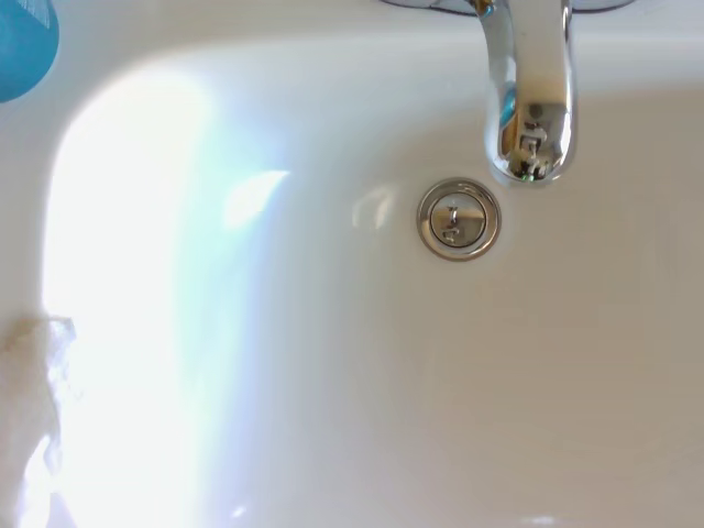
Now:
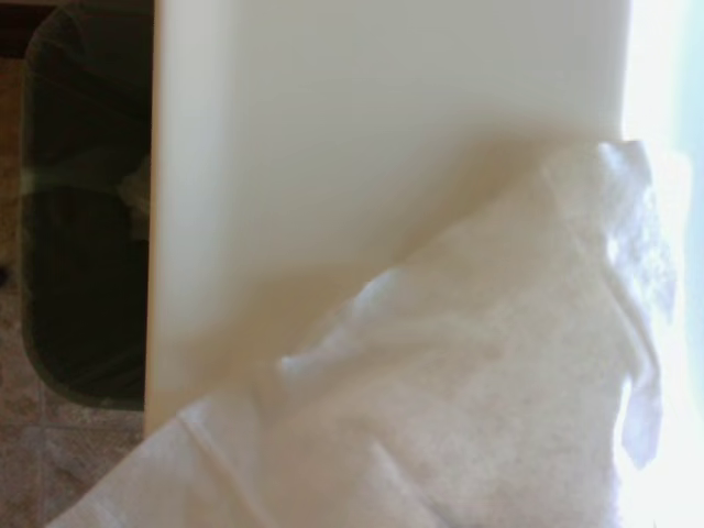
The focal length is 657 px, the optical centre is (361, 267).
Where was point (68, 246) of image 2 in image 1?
out of view
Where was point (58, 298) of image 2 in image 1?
out of view
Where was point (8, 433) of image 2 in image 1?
out of view
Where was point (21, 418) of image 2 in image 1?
out of view
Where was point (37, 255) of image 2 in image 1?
out of view
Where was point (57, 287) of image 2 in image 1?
out of view
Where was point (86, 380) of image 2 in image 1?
out of view
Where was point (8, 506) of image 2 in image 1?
out of view
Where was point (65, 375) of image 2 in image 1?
out of view
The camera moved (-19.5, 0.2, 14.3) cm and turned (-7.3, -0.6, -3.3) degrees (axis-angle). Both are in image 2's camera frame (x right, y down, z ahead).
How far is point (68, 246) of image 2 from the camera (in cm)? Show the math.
Same point in image 1: out of view, so can't triangulate
Estimated depth ≈ 65.9 cm
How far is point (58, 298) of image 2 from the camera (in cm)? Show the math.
Same point in image 1: out of view, so can't triangulate
Estimated depth ≈ 64.7 cm
